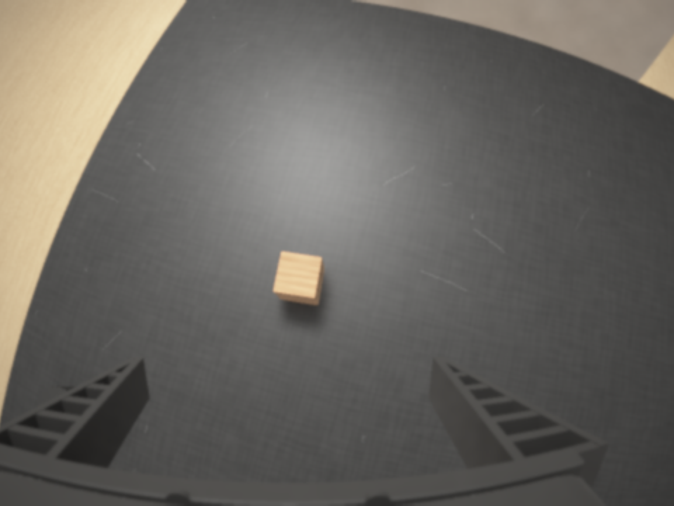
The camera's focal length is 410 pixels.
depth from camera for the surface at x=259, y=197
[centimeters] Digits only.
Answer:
30.4
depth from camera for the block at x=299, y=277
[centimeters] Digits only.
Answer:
25.6
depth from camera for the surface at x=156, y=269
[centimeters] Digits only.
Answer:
29.0
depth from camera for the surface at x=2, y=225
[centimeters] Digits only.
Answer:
131.6
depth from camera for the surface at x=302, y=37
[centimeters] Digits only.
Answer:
35.4
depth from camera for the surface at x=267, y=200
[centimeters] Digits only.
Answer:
30.3
